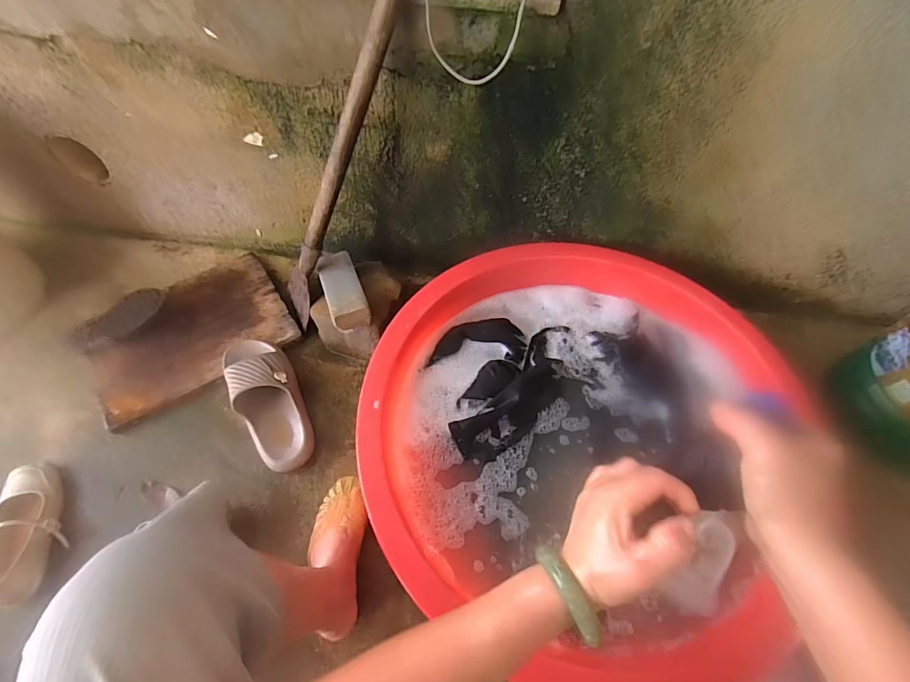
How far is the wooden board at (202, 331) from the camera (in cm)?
84.6
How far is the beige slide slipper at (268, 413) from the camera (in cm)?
75.4
